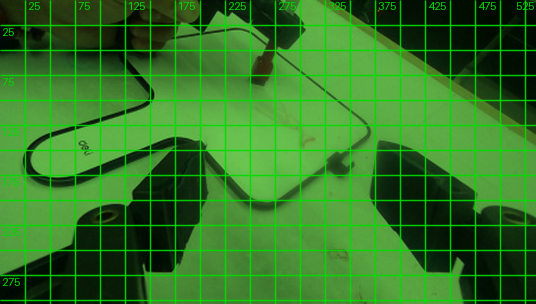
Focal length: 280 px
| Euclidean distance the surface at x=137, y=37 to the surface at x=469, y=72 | 166.2 centimeters |
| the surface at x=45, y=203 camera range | 14.8 centimeters |
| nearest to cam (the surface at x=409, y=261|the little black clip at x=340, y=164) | the surface at x=409, y=261 |
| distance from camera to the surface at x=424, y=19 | 153.1 centimeters |
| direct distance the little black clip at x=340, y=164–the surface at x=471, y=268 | 16.1 centimeters |
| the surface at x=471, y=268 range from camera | 6.3 centimeters |
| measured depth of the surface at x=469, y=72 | 139.2 centimeters |
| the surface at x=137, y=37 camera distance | 22.1 centimeters |
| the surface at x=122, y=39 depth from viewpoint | 23.0 centimeters |
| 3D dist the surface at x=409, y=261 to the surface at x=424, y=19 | 175.6 centimeters |
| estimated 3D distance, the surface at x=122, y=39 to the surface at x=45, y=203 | 14.7 centimeters |
